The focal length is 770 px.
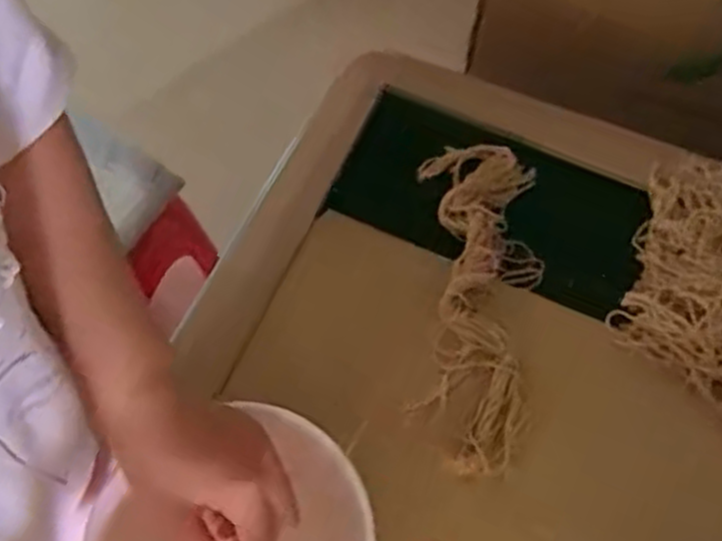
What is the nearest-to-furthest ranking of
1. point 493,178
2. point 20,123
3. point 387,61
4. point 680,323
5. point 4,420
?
point 4,420 → point 20,123 → point 680,323 → point 493,178 → point 387,61

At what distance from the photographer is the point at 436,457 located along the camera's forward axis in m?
0.563

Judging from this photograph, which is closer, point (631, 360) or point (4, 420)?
point (4, 420)

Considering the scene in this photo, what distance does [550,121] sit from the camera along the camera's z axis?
71.3 cm

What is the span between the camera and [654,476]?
0.600 metres

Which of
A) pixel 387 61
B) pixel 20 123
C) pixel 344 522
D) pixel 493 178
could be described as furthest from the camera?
pixel 387 61

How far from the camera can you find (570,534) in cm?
60.1

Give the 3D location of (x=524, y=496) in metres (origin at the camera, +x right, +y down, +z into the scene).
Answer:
(0.128, 0.177, 0.601)

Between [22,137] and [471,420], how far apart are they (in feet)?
1.207

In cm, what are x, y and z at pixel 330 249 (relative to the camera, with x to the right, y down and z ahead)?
(-2.7, -1.9, 67.4)

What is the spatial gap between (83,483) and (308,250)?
0.973 feet

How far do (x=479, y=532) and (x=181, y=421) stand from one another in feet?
0.907

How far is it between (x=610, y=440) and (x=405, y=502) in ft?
0.582

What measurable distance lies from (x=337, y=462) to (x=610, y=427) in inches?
10.59

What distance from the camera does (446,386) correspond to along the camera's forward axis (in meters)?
0.599

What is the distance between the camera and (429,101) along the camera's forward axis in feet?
2.489

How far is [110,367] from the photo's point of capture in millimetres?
407

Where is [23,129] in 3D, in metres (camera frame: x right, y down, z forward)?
(-0.168, -0.070, 0.383)

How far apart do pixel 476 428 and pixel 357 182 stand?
32.5 centimetres

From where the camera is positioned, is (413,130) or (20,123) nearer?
(20,123)

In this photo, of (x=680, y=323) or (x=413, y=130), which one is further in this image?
(x=413, y=130)

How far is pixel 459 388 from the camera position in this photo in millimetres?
597

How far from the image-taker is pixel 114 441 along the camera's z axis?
40.1 cm
